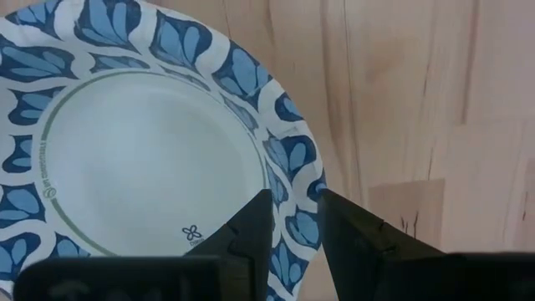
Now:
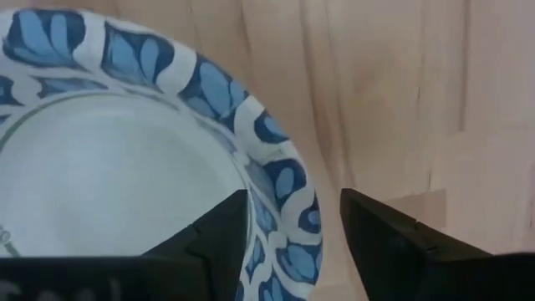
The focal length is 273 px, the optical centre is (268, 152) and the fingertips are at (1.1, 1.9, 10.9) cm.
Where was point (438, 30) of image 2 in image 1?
[447, 27]
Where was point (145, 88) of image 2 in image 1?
[183, 68]
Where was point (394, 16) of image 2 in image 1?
[407, 12]
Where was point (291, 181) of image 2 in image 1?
[303, 155]
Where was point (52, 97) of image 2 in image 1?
[101, 73]
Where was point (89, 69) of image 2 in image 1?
[139, 50]
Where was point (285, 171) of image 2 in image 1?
[298, 146]
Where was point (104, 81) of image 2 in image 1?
[148, 61]
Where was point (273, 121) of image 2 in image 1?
[291, 102]
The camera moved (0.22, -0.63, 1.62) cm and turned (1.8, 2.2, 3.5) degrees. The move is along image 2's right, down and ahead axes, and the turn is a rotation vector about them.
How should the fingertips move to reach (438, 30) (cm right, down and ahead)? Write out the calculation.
Same point in image 1: (447, 27)
Lens distortion: small
With the camera's turn undone = (447, 27) rotated by (-1.8, -2.2, -3.5) degrees = (423, 30)
Shift in x = 423 − 438 = -15 px
Pixels from centre = 423 − 268 = 155 px
Depth = (focal length × move right − pixels from centre × move ahead) / shift = (273 × 0.22 − 155 × 1.62) / (-15) = (60.06 − 251.1) / (-15) = -191.04 / (-15) = 12.7 cm
Right of the camera = (x − centre x) × depth / focal length = (438 − 268) × 12.7 / 273 = 7.9 cm
Down from the camera = (y − centre y) × depth / focal length = (30 − 152) × 12.7 / 273 = -5.7 cm
Offset = (right, down, depth) − fingertips = (7.9, -5.7, 12.7) − (1.1, 1.9, 10.9) = (6.8, -7.6, 1.8) cm
Between the fingers? no
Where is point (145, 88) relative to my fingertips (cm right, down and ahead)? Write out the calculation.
Same point in image 1: (183, 68)
Lens distortion: small
With the camera's turn undone = (183, 68) rotated by (-1.8, -2.2, -3.5) degrees = (167, 82)
Shift in x = 167 − 145 = 22 px
Pixels from centre = 167 − 268 = -101 px
Depth = (focal length × move right − pixels from centre × move ahead) / shift = (273 × 0.22 − (-101) × 1.62) / 22 = (60.06 − (-163.62)) / 22 = 223.68 / 22 = 10.2 cm
Right of the camera = (x − centre x) × depth / focal length = (145 − 268) × 10.2 / 273 = -4.6 cm
Down from the camera = (y − centre y) × depth / focal length = (88 − 152) × 10.2 / 273 = -2.4 cm
Offset = (right, down, depth) − fingertips = (-4.6, -2.4, 10.2) − (1.1, 1.9, 10.9) = (-5.7, -4.3, -0.7) cm
Between the fingers? no
